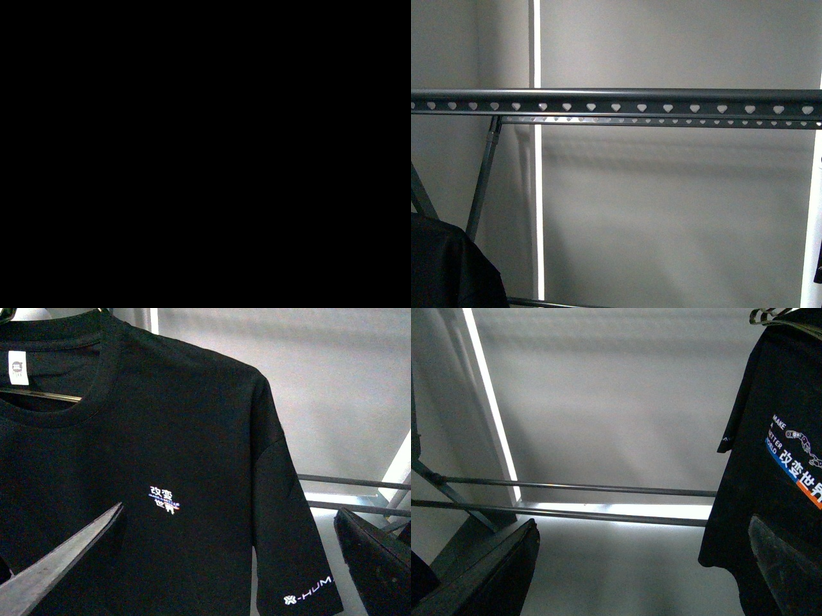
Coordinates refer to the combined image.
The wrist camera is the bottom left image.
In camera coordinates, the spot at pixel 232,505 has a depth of 12.3 in.
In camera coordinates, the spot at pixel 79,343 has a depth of 10.3 in.
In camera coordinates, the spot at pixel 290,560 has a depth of 12.6 in.
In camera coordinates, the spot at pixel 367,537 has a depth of 3.2 in.
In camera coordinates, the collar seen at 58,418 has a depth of 10.5 in.
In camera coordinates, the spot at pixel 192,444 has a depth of 11.1 in.
